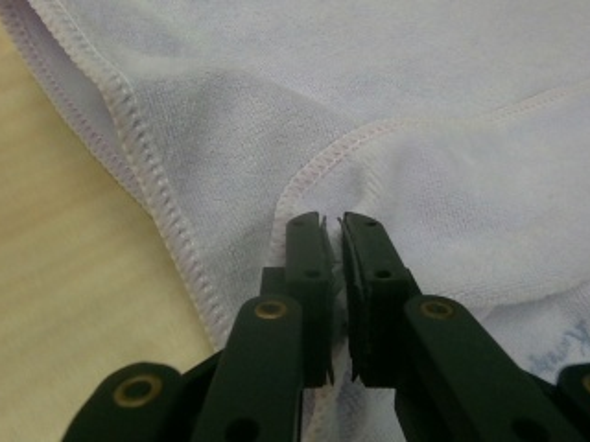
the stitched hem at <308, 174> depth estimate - 0.120 metres
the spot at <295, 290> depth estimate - 0.078 metres
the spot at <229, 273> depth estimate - 0.100 metres
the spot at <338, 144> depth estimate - 0.129 metres
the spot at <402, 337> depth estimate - 0.071 metres
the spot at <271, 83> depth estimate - 0.136 metres
